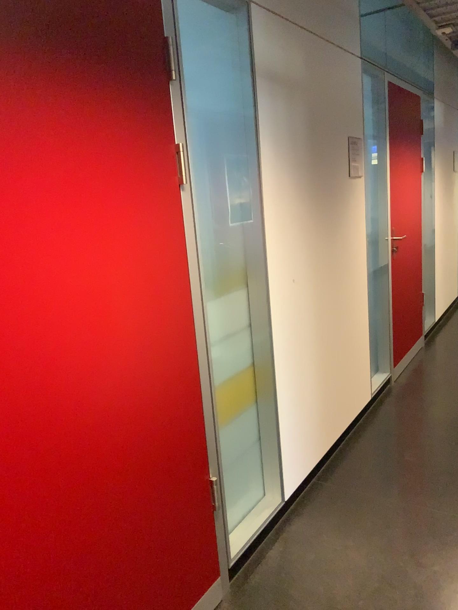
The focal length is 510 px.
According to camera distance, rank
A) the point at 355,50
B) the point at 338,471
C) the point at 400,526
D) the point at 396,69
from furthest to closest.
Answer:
1. the point at 396,69
2. the point at 355,50
3. the point at 338,471
4. the point at 400,526

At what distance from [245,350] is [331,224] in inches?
36.2

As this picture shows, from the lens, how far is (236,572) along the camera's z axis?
2.00m

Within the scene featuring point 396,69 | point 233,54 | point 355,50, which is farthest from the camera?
point 396,69

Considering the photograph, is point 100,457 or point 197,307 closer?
point 100,457

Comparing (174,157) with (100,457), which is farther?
(174,157)

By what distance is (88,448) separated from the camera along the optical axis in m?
1.31

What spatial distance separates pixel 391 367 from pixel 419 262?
3.40ft

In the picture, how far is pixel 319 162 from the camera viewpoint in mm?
2498

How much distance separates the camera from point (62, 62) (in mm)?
1194

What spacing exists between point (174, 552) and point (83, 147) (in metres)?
1.27

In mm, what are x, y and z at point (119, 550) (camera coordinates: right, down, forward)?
(-303, 704, 1416)

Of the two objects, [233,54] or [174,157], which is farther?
[233,54]

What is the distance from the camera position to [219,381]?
79.4 inches

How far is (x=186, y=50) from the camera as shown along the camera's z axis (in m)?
1.70

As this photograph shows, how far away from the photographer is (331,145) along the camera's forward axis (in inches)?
103

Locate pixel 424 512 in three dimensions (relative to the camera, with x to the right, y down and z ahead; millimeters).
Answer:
(871, 949, 2248)

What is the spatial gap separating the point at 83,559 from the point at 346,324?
1.97m

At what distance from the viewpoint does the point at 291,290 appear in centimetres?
226

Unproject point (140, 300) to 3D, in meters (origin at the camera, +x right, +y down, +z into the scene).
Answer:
(-0.25, 0.01, 1.46)

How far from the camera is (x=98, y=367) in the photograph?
4.37ft

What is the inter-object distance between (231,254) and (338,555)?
1.29 meters

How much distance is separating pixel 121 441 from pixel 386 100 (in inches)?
118
